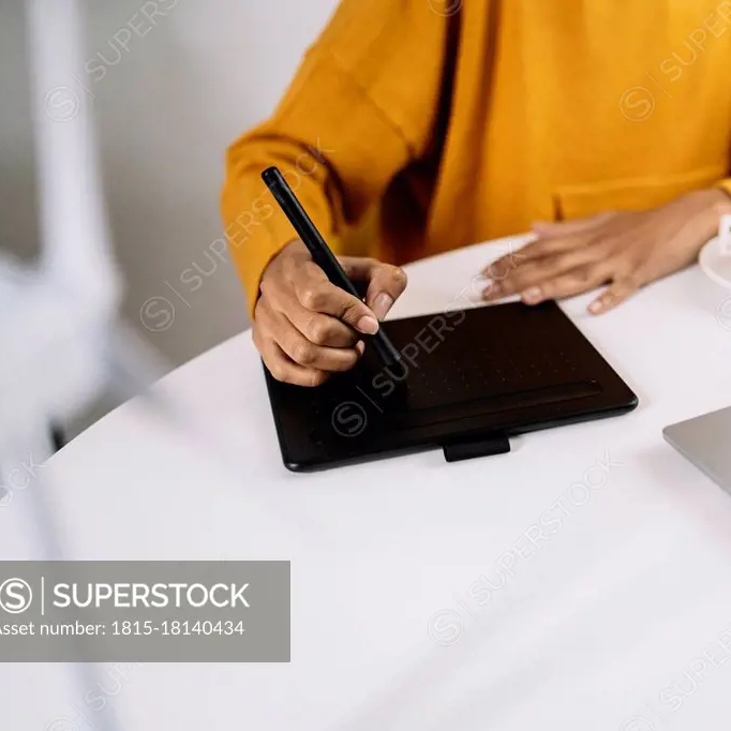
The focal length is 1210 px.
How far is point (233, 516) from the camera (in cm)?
68.0
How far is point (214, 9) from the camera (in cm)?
121.4
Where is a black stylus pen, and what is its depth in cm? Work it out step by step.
Pixel: (324, 255)
Opposite edges: (266, 169), (396, 364)
Apparent span = sqrt((396 - 266)**2 + (364 - 169)**2) = 234 px
True span ~ 15.2 cm
Depth = focal length * true span / apparent span = 1210 * 15.2 / 234 = 78.6 cm
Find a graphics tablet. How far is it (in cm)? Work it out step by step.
Pixel: (450, 387)
Opposite edges: (277, 423), (602, 358)
Apparent span = sqrt((602 - 277)**2 + (423 - 358)**2) = 331 px
True span ~ 20.9 cm
Depth = focal length * true span / apparent span = 1210 * 20.9 / 331 = 76.4 cm
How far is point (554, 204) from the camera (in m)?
1.148
